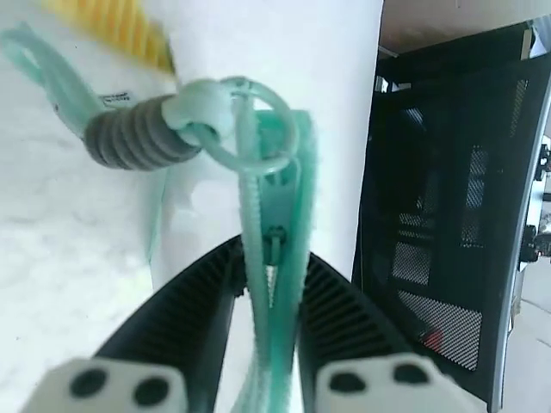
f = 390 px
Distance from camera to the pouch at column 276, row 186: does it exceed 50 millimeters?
yes
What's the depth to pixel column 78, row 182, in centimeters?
Roughly 24.3 centimeters.
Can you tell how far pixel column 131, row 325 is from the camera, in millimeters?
Its depth is about 93 millimeters.
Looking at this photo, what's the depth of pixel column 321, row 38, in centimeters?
Its depth is about 43.1 centimeters.
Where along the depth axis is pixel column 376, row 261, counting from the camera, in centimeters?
61.8 centimeters, roughly.
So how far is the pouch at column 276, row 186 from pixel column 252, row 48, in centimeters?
About 28.7 centimeters, straight-line.
